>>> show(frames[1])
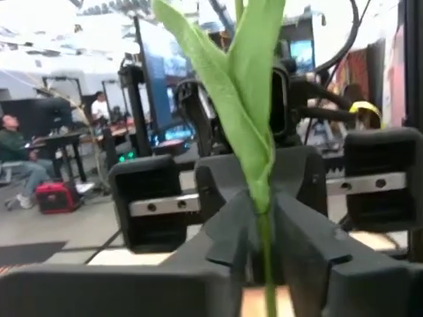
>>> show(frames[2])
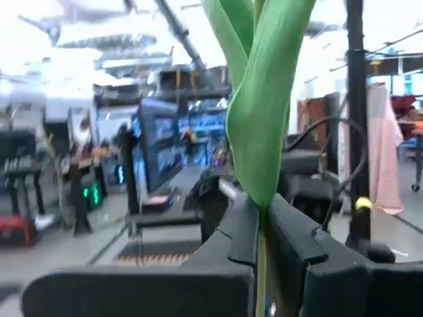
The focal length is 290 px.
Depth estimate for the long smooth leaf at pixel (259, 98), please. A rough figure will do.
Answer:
Around 88 mm.
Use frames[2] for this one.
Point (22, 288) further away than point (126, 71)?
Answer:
no
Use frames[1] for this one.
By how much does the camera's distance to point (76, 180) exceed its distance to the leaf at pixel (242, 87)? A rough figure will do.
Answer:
by 4408 mm
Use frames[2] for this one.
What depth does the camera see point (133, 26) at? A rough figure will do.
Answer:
It's roughly 4141 mm from the lens.
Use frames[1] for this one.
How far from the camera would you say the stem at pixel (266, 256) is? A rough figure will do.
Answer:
The camera is 99 mm from the stem at pixel (266, 256).
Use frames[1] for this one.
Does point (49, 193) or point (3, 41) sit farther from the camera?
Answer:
The farther one is point (3, 41).
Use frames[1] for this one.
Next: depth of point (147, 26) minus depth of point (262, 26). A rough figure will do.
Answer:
984 mm more distance.
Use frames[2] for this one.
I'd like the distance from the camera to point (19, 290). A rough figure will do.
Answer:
Maybe 2725 mm.
